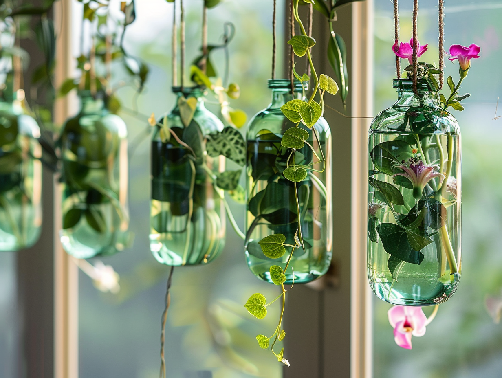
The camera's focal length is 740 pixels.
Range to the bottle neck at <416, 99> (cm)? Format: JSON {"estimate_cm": 67.8}
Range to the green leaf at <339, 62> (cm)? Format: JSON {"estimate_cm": 72.0}
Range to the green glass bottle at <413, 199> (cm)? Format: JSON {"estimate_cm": 65.3}
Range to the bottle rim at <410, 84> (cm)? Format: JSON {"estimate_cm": 67.5}
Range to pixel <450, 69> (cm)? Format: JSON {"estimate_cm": 89.5}
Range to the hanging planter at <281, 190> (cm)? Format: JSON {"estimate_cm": 74.3}
